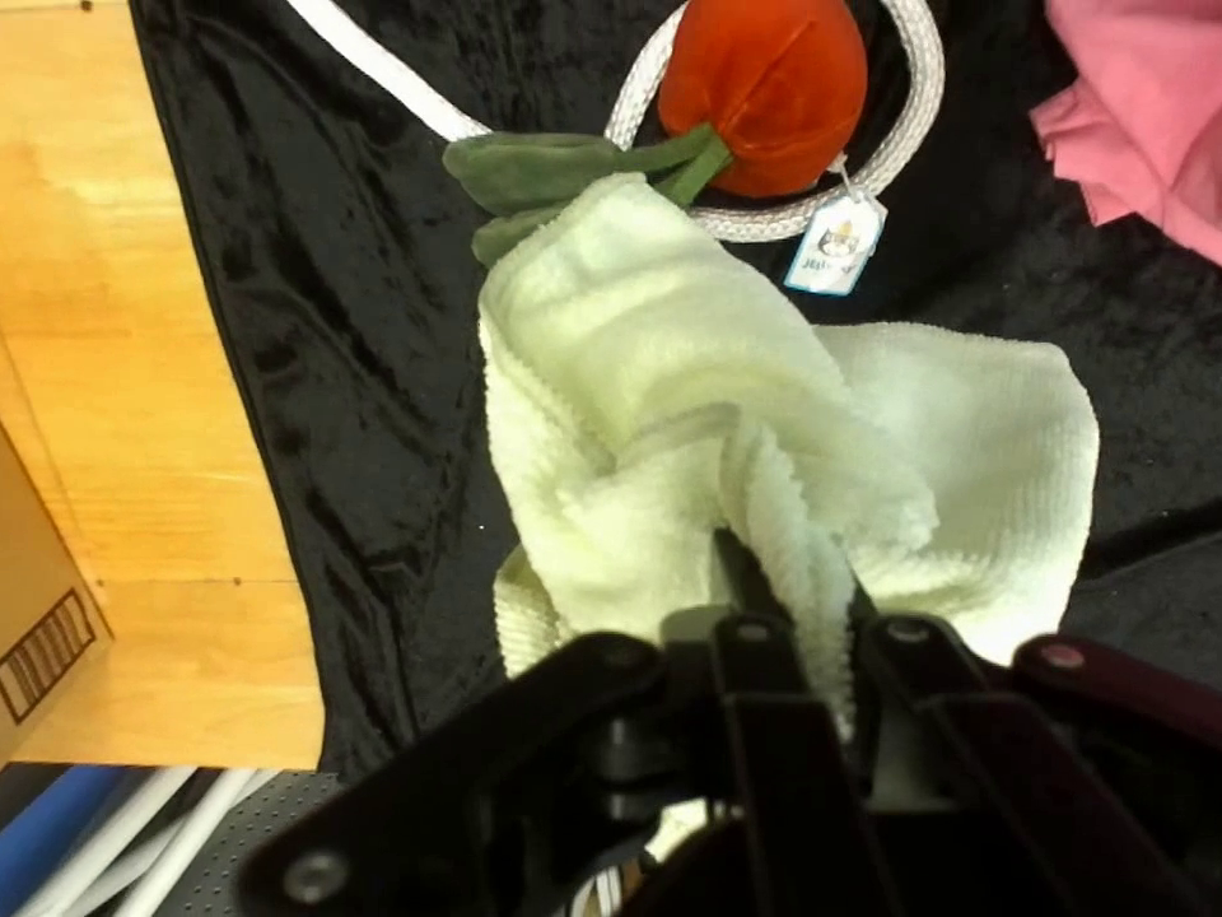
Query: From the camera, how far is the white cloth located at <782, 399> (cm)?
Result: 17.6 cm
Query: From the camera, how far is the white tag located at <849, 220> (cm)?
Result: 41.4 cm
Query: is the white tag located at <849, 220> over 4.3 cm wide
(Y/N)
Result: N
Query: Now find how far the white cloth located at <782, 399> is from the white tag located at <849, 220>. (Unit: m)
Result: 0.266 m
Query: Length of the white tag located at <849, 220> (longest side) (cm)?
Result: 4.6 cm
